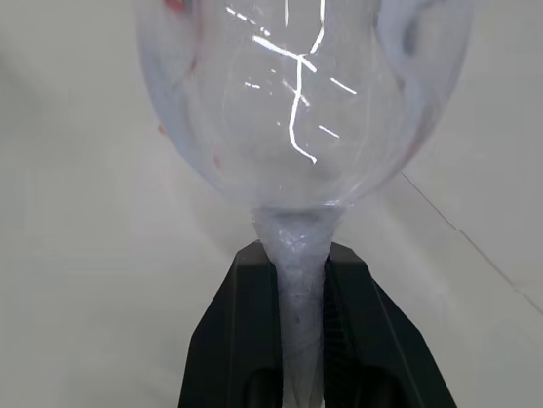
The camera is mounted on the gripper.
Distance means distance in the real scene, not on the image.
- Euclidean distance the spot at pixel (x=293, y=338) to the spot at pixel (x=363, y=271): 2 cm
- lens-to-spot at pixel (x=301, y=317) distance: 7 cm
- est. distance the spot at pixel (x=280, y=277) to the spot at pixel (x=330, y=281): 1 cm
- the spot at pixel (x=280, y=277) distance from viewpoint: 8 cm
- depth of the spot at pixel (x=301, y=247): 8 cm
- the spot at pixel (x=329, y=326) distance to camera: 7 cm
